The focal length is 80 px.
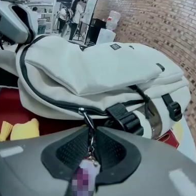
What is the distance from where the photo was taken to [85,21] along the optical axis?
4.985ft

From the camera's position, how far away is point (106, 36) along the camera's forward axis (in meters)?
1.374

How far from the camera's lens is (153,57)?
19.6cm

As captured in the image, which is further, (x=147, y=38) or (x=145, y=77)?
(x=147, y=38)

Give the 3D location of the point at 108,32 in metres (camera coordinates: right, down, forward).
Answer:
(0.236, -1.396, 1.311)

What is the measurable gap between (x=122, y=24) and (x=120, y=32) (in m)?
0.204

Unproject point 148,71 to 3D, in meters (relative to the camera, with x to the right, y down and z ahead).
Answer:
(0.105, -0.052, 0.140)

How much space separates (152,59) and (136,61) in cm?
7.3

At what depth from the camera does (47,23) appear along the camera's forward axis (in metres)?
2.041

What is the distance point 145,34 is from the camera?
0.921 m

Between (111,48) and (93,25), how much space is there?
2167 mm

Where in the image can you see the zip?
[53,102]

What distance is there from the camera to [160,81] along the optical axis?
0.440 ft

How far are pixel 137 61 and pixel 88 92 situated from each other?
150 millimetres

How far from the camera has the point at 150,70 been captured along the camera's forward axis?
0.145m

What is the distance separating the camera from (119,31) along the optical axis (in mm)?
1381

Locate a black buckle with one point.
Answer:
[124, 117]
